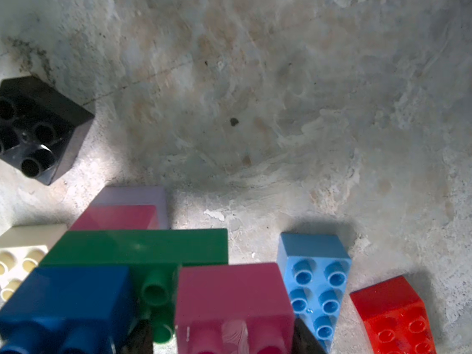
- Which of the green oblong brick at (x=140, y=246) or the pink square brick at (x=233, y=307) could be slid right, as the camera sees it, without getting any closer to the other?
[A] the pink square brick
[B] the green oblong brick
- [A] the pink square brick
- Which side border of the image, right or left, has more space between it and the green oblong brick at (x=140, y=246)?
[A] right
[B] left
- [A] right
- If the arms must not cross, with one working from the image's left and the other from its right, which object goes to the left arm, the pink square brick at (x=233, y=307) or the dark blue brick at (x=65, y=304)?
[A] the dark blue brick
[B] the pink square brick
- [A] the dark blue brick
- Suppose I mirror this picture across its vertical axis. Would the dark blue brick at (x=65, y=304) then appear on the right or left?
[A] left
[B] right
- [B] right
